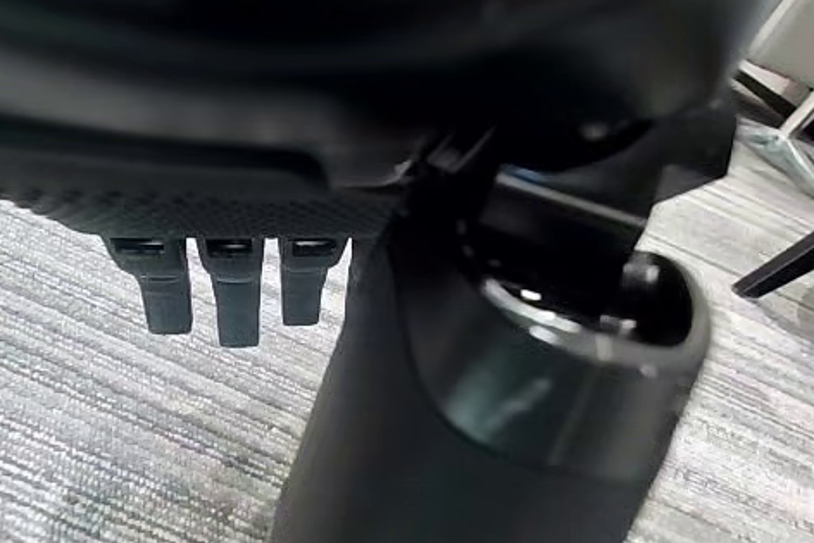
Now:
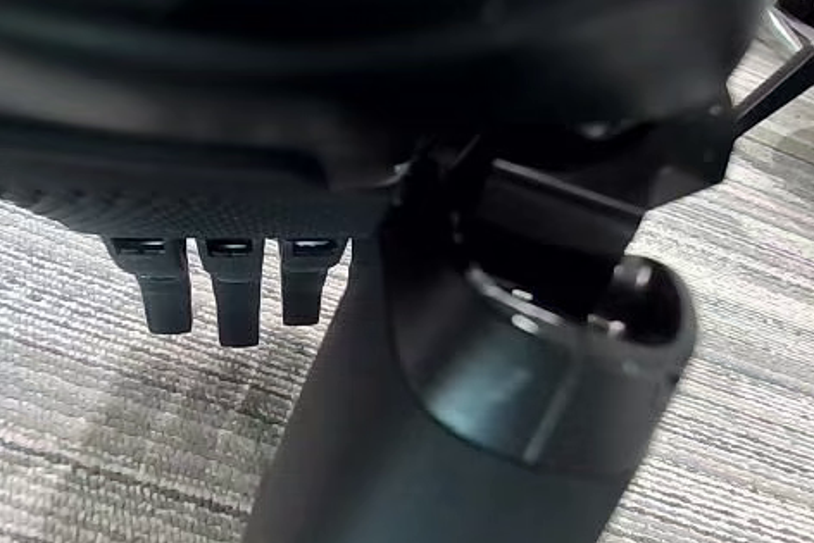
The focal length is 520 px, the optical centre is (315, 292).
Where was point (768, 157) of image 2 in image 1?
[793, 314]
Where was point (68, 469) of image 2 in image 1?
out of view
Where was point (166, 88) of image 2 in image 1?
on the gripper
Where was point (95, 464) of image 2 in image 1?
out of view
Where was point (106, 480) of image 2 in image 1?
out of view
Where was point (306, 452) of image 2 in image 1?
on the gripper
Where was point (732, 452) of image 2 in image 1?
out of view
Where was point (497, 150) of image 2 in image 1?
on the gripper
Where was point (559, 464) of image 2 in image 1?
on the gripper
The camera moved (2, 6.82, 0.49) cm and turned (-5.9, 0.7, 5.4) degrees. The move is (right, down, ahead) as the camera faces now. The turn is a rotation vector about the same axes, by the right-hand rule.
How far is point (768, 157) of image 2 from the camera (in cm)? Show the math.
Match in image 1: (793, 314)
Lens distortion: small
Corrected for the turn = (793, 314) rotated by (5.9, -0.7, -5.4) degrees = (781, 216)
Shift in y = 216 − 157 = 59 px
Pixels from centre = 216 − 292 = -76 px
Depth = (focal length × move down − pixels from centre × move ahead) / shift = (520 × 6.82 − (-76) × 0.49) / 59 = (3546.4 − (-37.24)) / 59 = 3583.64 / 59 = 60.7 cm
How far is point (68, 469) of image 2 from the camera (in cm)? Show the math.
Match in image 1: out of view, so can't triangulate
Depth by eye ≈ 17.2 cm
